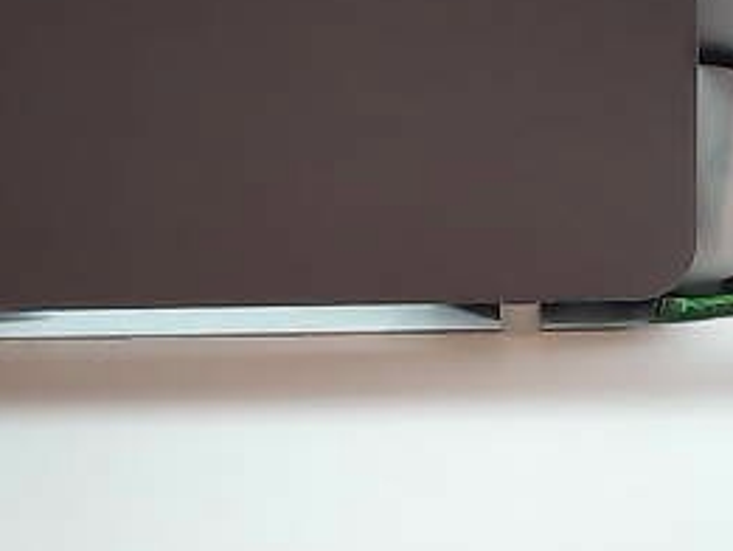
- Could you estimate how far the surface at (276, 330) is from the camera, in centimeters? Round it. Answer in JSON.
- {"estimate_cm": 78}
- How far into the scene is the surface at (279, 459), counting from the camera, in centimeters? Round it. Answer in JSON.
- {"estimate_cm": 61}
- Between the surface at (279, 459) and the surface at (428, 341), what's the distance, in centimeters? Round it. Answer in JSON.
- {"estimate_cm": 16}
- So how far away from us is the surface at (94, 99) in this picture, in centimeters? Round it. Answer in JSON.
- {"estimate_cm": 73}
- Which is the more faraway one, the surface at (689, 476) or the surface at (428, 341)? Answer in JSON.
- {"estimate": "surface at (428, 341)"}
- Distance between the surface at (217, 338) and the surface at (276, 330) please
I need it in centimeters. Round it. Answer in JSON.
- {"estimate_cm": 4}
